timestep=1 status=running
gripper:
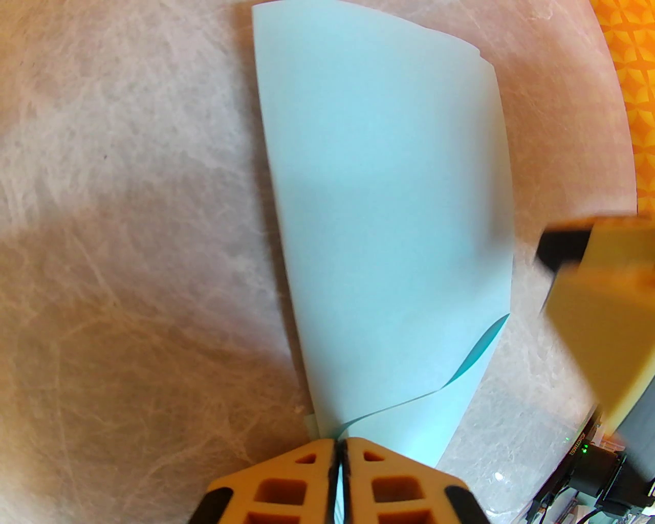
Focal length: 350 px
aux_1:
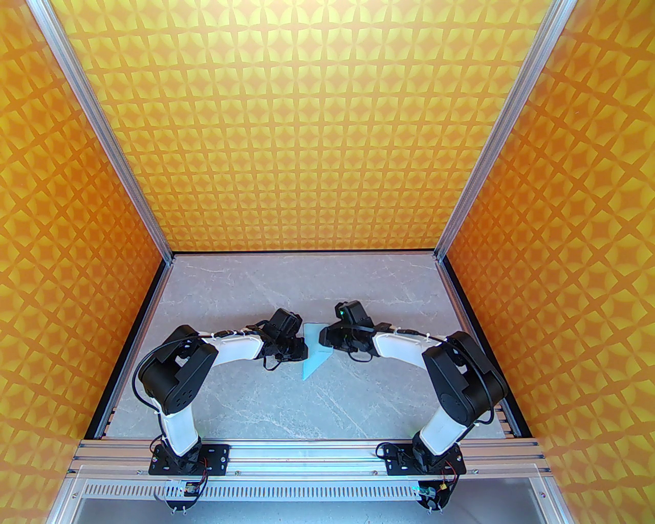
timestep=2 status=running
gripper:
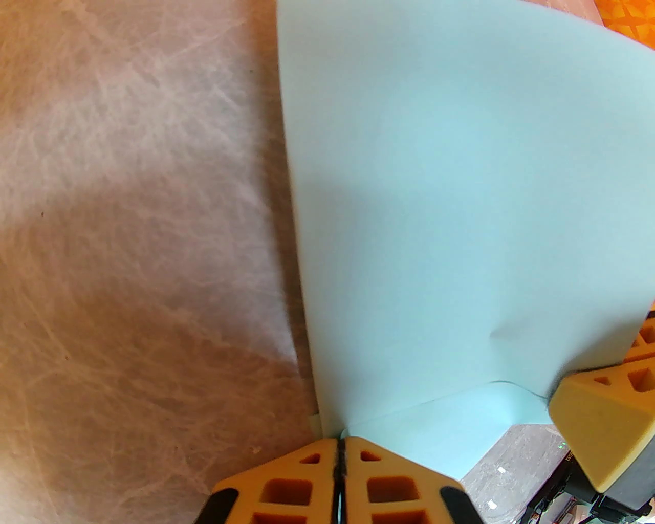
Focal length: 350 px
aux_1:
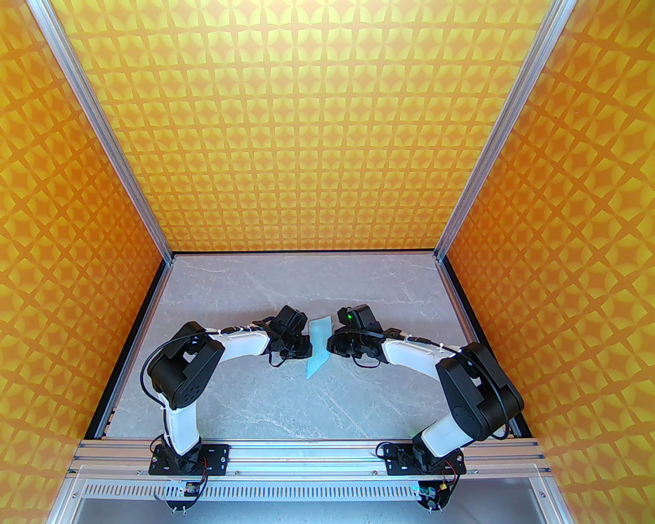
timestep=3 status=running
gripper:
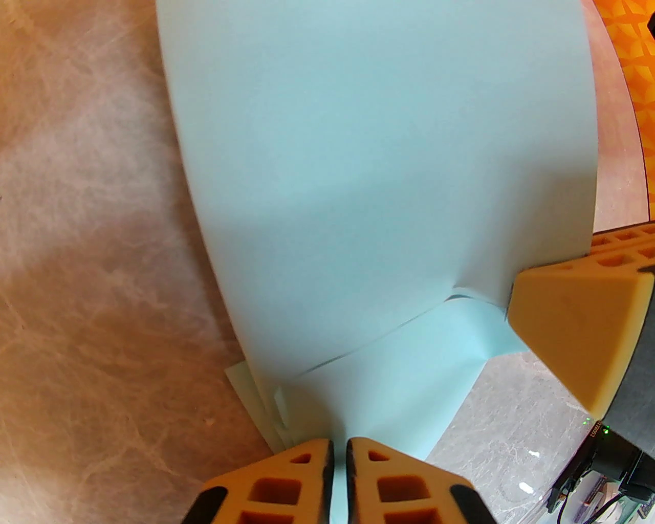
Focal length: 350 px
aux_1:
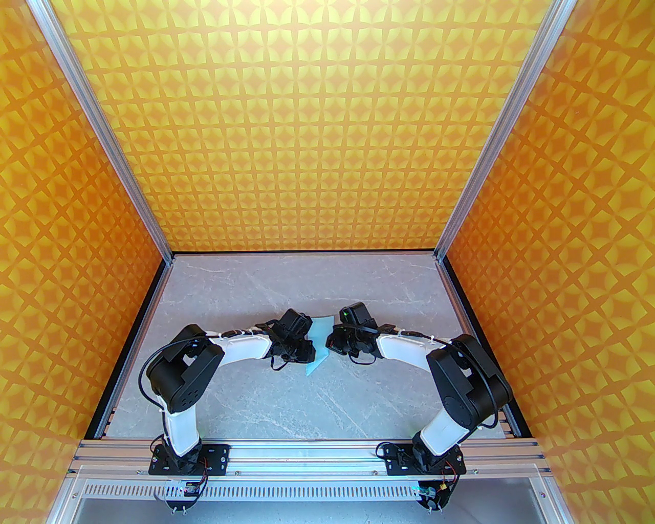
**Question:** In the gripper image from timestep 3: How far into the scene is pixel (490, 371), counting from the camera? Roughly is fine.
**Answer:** It's about 12 cm away.

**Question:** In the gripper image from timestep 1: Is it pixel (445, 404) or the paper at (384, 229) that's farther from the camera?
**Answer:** Pixel (445, 404).

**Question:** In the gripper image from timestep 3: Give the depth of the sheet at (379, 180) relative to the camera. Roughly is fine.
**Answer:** Its depth is about 7 cm.

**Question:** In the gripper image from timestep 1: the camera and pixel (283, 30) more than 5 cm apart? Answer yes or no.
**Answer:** Yes.

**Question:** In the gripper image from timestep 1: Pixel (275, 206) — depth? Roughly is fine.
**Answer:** Pixel (275, 206) sits about 7 cm away.

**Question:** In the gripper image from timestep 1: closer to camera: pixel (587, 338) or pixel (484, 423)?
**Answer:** Pixel (587, 338) is nearer the lens.

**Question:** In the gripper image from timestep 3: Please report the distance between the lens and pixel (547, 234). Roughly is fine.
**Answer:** It's roughly 7 cm from the lens.

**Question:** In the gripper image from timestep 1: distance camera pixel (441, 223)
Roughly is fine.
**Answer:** Depth: 10 cm.

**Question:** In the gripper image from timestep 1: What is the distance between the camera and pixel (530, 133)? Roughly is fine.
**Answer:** Looks like 13 cm.

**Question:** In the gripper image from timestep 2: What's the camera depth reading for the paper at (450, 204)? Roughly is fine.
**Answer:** Estimated at 8 cm.

